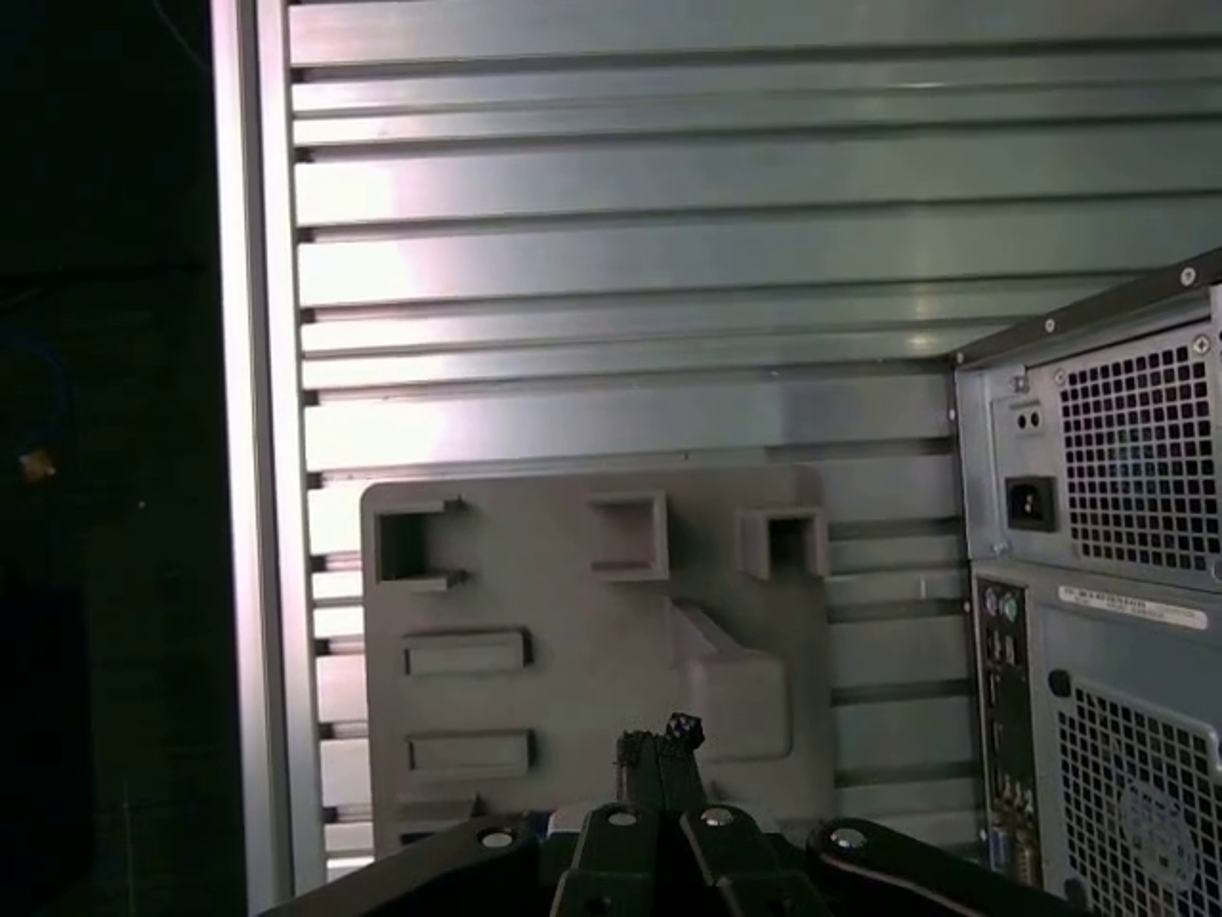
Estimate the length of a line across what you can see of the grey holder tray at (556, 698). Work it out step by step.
Actual span: about 21.8 cm
Opposite edges: (368, 670), (829, 646)
Span in the image = sqrt((829 - 368)^2 + (670 - 646)^2) = 462 px
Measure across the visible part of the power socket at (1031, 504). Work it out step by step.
Actual span: about 2.3 cm
Opposite edges: (1031, 476), (1031, 530)
Span in the image = 530 - 476 = 54 px
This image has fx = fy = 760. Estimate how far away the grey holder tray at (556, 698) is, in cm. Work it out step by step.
Distance = focal length * actual span / span in the image = 760 * 21.8 / 462 = 35.9 cm
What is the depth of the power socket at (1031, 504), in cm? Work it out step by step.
Distance = focal length * actual span / span in the image = 760 * 2.3 / 54 = 32.4 cm
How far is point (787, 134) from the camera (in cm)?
37.3
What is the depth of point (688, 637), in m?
0.293
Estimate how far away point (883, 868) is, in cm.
9.7
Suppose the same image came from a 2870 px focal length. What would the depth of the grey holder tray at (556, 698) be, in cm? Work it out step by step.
Distance = focal length * actual span / span in the image = 2870 * 21.8 / 462 = 135.4 cm
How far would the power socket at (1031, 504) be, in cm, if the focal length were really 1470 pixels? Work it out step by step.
Distance = focal length * actual span / span in the image = 1470 * 2.3 / 54 = 62.6 cm
